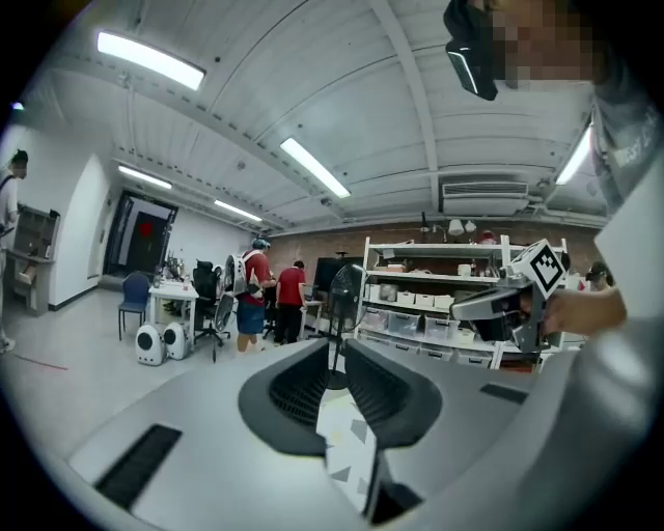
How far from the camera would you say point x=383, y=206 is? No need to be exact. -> roughly 3.1 m
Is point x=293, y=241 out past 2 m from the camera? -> yes
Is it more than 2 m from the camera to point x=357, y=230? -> yes
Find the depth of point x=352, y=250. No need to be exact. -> roughly 3.4 m
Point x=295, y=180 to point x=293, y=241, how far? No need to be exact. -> roughly 2.4 m
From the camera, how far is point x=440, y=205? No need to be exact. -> roughly 2.4 m
